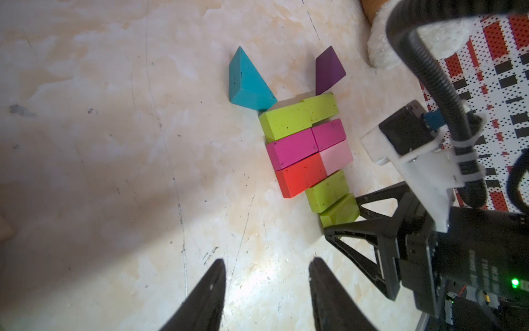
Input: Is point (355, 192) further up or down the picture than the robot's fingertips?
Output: up
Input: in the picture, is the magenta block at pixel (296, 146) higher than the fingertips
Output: yes
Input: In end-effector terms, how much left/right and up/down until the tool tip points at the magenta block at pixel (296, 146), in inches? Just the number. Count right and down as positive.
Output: 1.3, -0.4
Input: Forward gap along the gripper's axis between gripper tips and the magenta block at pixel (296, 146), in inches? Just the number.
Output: 5.2
